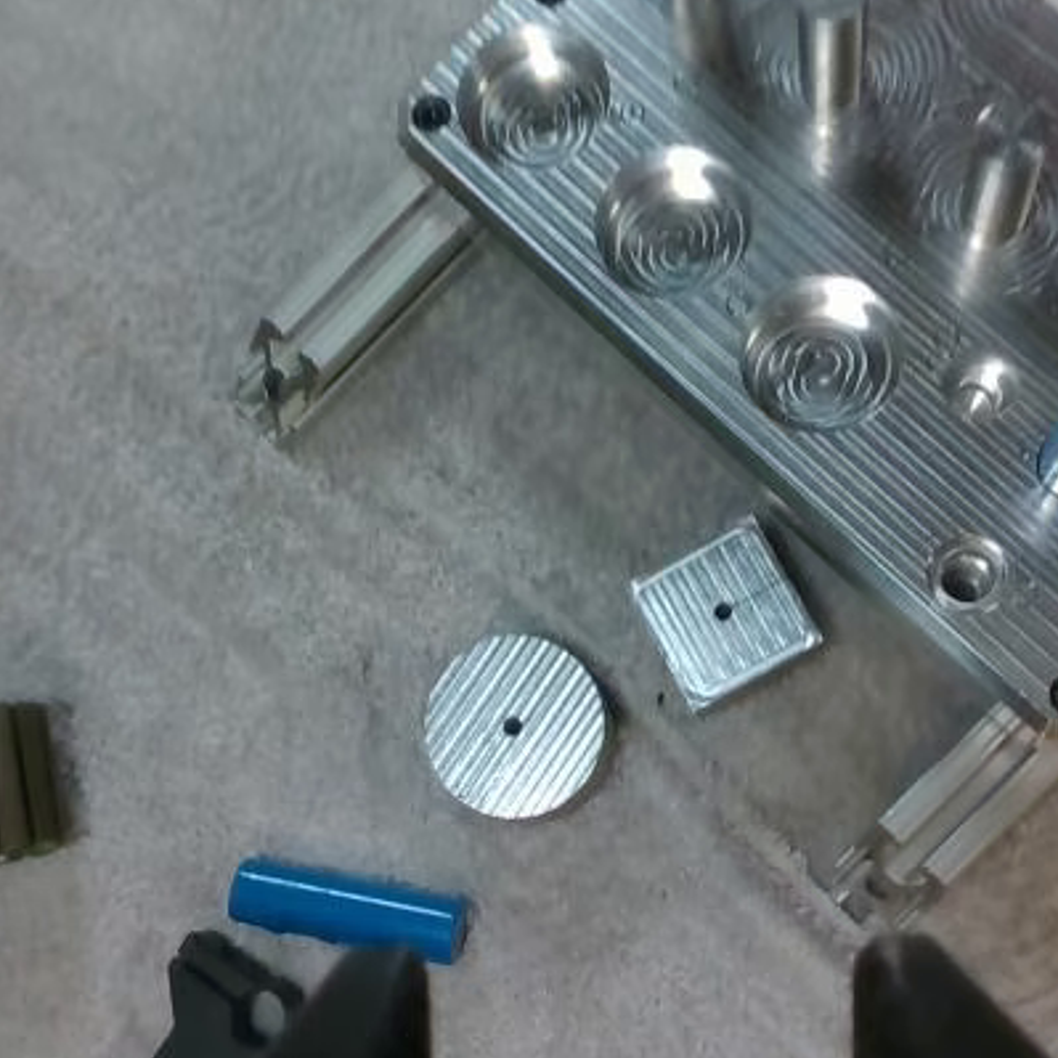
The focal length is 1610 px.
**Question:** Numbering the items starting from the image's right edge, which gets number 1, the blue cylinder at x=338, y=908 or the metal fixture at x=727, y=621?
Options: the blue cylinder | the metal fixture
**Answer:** the metal fixture

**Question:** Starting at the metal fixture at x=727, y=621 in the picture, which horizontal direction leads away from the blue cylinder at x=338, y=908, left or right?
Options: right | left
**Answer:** right

